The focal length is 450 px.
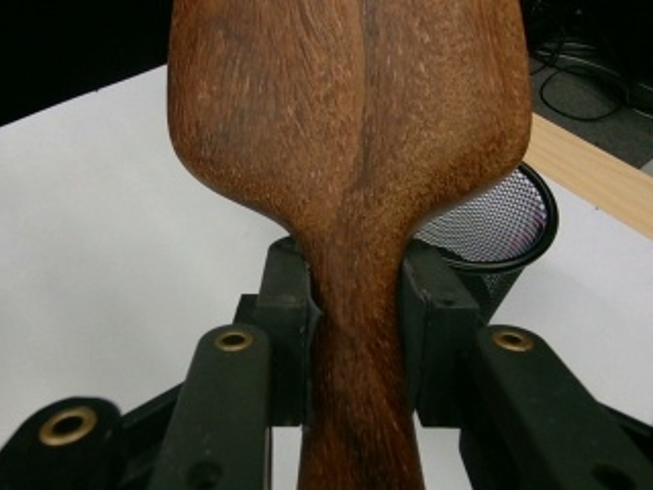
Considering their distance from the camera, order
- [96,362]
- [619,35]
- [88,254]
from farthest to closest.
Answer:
[619,35] > [88,254] > [96,362]

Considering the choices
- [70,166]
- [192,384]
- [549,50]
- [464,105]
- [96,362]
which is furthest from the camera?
[549,50]

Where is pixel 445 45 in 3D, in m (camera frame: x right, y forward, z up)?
(0.022, 0.081, 0.036)

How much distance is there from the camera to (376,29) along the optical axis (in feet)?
0.267

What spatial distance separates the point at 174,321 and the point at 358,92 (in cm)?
23.9

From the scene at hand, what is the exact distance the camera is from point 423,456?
23.9 centimetres

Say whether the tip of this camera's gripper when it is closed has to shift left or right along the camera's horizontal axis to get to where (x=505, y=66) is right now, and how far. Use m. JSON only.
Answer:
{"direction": "right", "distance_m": 0.028}

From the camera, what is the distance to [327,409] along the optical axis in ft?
0.274

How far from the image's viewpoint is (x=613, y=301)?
301 millimetres

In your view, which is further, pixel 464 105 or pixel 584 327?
pixel 584 327

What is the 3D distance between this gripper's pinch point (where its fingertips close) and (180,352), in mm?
194

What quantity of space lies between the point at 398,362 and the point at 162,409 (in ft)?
0.141

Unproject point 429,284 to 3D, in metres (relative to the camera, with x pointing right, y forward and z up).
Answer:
(0.018, 0.080, -0.007)

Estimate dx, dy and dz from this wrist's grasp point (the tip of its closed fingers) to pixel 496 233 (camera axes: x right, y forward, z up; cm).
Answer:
(9.1, 14.1, 1.3)

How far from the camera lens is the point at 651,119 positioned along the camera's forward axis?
1.474m

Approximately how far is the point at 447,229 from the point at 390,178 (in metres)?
0.195

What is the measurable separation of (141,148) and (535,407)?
0.393m

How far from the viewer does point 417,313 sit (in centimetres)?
7.8

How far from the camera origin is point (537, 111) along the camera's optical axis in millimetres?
1488

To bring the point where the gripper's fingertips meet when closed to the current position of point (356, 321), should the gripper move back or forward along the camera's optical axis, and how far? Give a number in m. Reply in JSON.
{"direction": "back", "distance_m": 0.028}

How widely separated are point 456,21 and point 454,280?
4.8cm

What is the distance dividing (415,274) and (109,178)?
344 millimetres

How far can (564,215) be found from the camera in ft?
1.137

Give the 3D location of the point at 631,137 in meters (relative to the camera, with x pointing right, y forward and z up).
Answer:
(0.959, 1.417, 0.337)

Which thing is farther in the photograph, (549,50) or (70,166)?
(549,50)

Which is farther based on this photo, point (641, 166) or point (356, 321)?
point (641, 166)

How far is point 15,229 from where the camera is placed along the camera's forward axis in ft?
1.066
